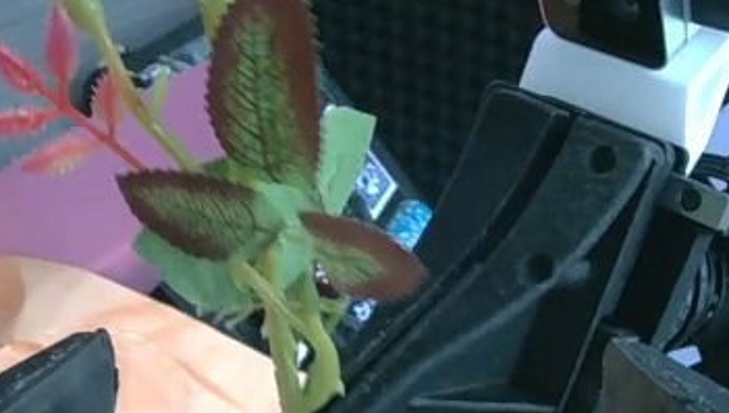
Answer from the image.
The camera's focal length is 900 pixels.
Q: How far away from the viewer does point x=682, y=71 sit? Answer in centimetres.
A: About 24.7 centimetres
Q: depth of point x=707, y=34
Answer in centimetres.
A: About 24.8 centimetres
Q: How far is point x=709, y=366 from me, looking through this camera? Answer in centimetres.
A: About 34.3 centimetres
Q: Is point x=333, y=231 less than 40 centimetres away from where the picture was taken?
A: Yep
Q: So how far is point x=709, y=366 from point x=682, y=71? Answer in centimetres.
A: About 14.6 centimetres
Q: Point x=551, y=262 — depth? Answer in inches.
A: About 9.0 inches
